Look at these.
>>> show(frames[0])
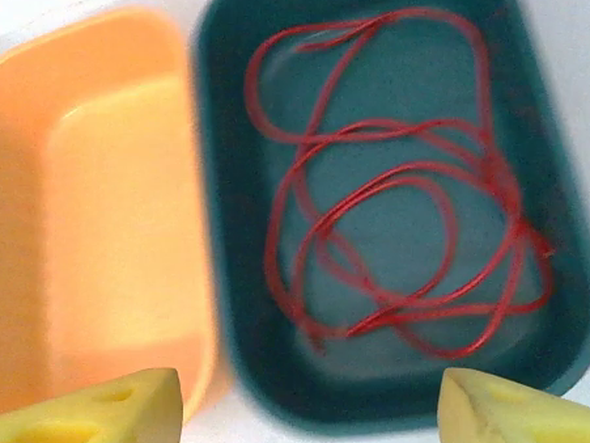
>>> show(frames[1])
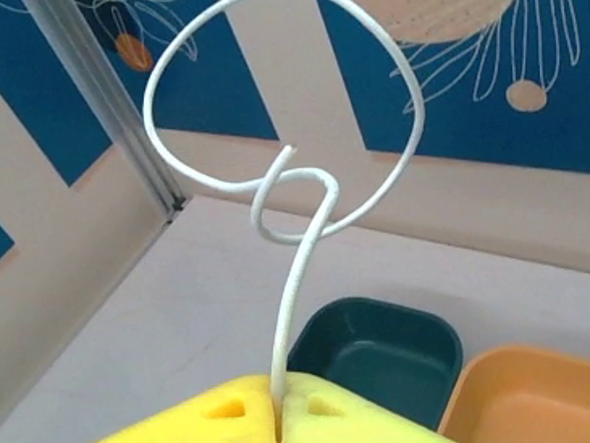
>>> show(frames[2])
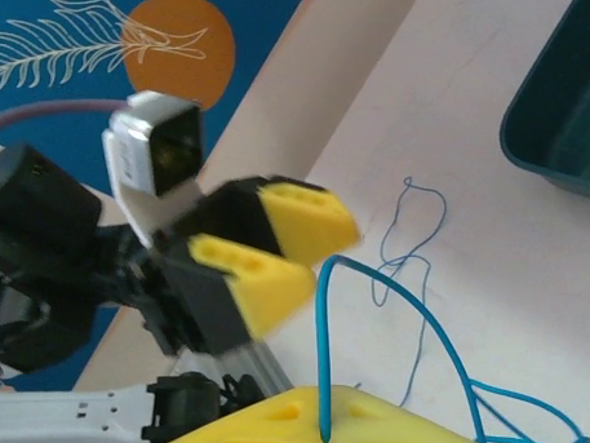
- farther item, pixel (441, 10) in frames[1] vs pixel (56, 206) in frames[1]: pixel (56, 206) in frames[1]
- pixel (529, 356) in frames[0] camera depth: 10in
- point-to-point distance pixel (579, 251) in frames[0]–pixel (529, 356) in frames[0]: 3in
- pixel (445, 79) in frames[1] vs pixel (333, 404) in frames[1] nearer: pixel (333, 404) in frames[1]
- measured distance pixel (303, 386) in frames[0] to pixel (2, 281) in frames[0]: 8in
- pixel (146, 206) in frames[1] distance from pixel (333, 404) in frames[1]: 38in
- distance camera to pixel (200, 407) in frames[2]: 20in
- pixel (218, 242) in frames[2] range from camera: 10in
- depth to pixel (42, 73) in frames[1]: 32in
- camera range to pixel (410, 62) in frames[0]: 12in
